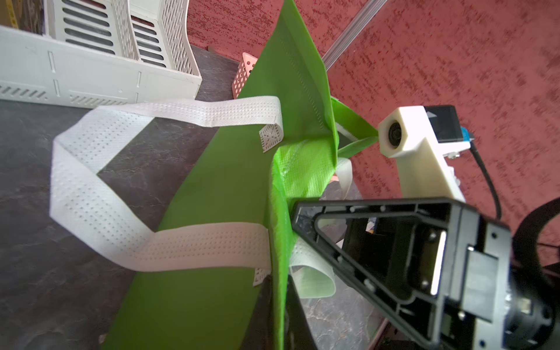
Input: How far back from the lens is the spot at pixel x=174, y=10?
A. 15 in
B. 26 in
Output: A. 15 in
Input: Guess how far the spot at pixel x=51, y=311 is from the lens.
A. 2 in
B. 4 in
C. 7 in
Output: C. 7 in
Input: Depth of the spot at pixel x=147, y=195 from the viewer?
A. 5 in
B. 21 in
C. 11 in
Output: C. 11 in
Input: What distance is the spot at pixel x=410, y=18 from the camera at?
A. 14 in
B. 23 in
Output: B. 23 in
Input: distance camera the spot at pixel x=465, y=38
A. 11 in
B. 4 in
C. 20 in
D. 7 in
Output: C. 20 in
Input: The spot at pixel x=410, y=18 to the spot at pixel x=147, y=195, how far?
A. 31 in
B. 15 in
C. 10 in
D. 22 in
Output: A. 31 in
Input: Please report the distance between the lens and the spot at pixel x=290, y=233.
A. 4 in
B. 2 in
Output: A. 4 in
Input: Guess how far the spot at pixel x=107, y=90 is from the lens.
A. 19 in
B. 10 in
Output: B. 10 in
